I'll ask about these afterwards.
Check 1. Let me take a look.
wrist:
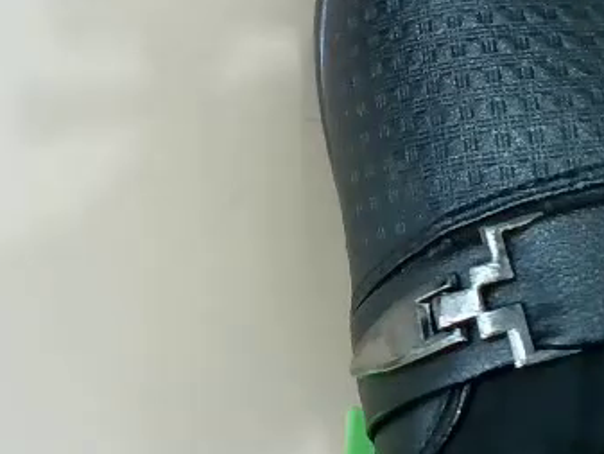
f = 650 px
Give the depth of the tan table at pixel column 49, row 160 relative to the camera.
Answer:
18.2 cm
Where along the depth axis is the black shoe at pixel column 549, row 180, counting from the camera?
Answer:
9.2 cm
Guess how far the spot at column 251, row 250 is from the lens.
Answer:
19.6 cm
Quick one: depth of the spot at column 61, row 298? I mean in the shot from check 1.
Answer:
19.6 cm
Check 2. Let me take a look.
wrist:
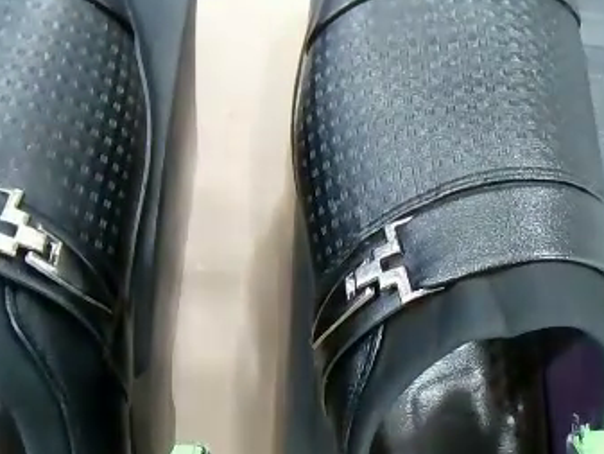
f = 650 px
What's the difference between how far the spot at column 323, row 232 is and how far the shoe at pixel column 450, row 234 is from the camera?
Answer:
3.5 cm
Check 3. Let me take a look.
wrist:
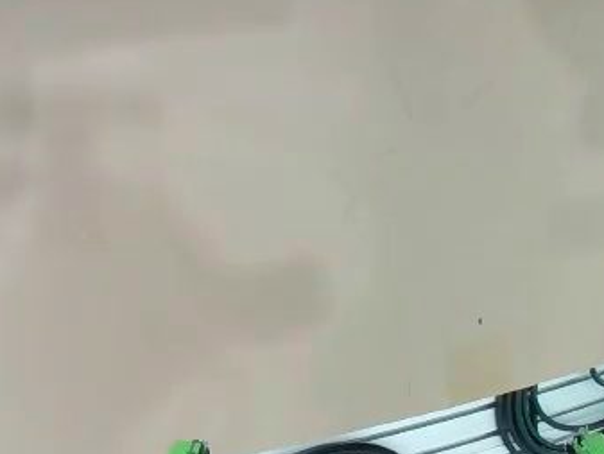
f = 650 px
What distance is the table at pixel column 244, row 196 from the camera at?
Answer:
32.9 cm
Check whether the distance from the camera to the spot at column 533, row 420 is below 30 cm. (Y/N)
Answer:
N
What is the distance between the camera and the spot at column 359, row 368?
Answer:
35.6 cm
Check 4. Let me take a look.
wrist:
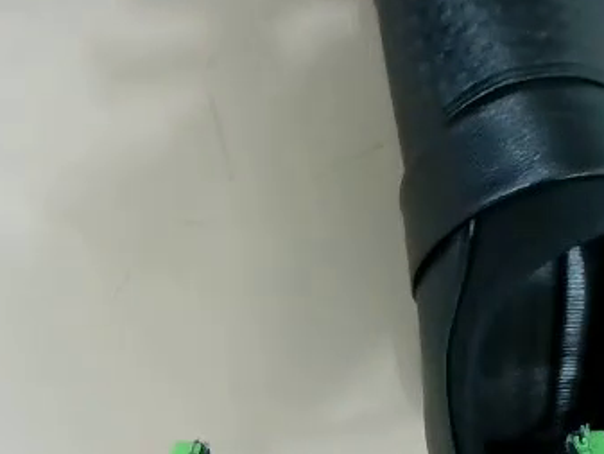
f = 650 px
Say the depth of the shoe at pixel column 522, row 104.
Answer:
12.8 cm
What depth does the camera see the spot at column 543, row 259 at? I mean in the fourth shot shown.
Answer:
12.2 cm
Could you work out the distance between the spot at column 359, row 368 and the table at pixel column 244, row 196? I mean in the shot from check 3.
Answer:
11.6 cm
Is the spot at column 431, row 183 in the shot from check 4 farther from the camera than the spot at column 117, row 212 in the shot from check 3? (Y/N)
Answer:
N
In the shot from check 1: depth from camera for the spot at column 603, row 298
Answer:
8.5 cm
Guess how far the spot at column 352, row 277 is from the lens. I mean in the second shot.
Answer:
16.5 cm
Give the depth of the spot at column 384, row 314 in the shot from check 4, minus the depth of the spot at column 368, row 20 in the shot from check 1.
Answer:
11.4 cm
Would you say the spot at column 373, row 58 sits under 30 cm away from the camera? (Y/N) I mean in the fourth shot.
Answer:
Y
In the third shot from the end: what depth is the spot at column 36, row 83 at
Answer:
17.9 cm
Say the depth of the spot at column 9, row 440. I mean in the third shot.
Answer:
32.7 cm
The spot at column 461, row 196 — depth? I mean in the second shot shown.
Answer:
15.5 cm
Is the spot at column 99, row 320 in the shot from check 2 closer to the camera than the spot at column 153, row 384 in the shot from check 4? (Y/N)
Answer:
Y
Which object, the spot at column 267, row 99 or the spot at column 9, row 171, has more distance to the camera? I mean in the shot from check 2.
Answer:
The spot at column 267, row 99
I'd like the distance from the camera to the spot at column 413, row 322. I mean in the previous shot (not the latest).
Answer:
35.7 cm
